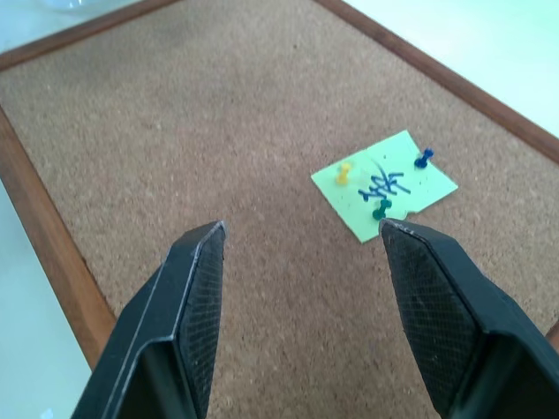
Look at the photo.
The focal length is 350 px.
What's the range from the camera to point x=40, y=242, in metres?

0.189 metres

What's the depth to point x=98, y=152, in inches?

8.7 inches

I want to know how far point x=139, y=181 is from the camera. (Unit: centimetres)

21.1 centimetres

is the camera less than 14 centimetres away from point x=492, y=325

Yes

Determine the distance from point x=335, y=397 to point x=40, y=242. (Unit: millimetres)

174 millimetres

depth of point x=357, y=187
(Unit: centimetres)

20.9 centimetres

